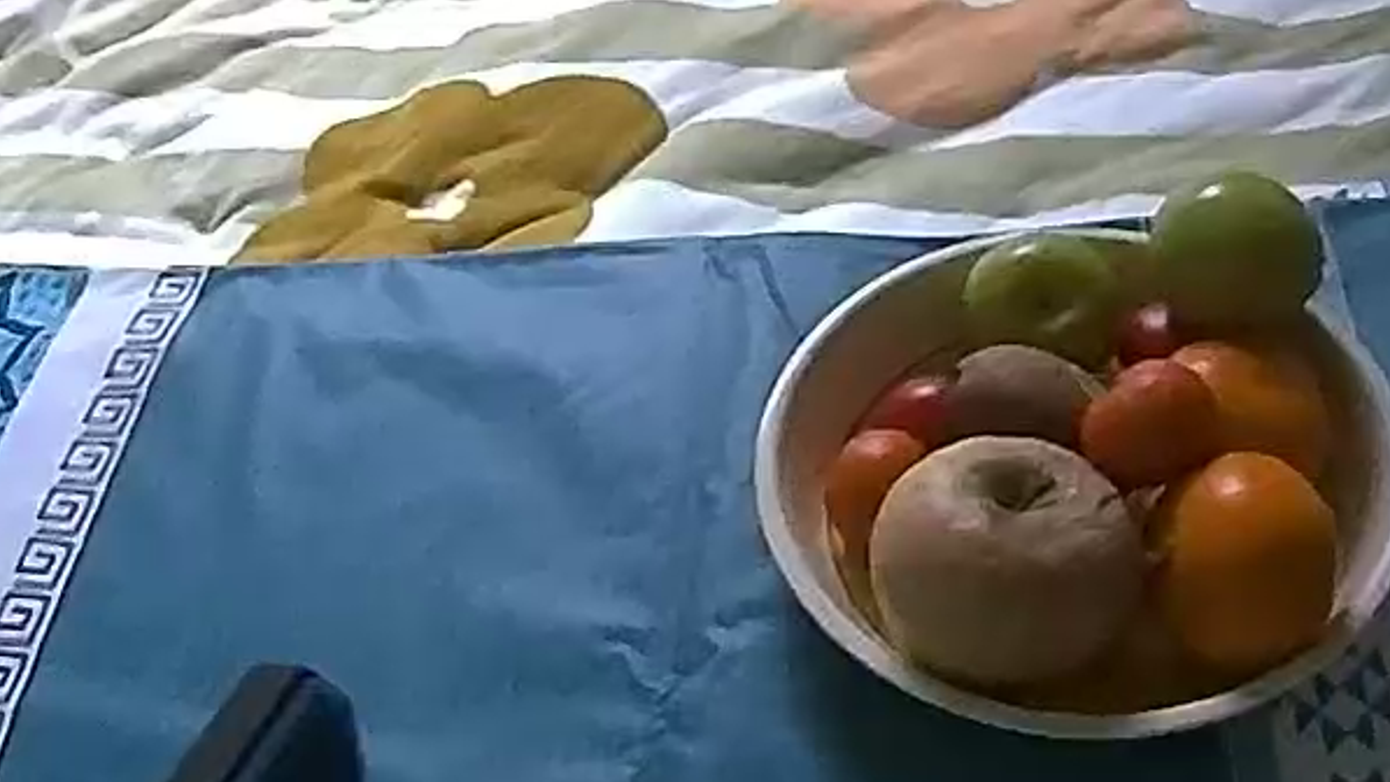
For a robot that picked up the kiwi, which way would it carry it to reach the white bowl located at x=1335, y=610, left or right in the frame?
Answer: right
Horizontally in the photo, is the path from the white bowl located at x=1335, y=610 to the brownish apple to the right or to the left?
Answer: left
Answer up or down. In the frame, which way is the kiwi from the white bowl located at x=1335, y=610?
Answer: up
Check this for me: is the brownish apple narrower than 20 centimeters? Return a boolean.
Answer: true
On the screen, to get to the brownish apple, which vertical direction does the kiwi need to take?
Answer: down
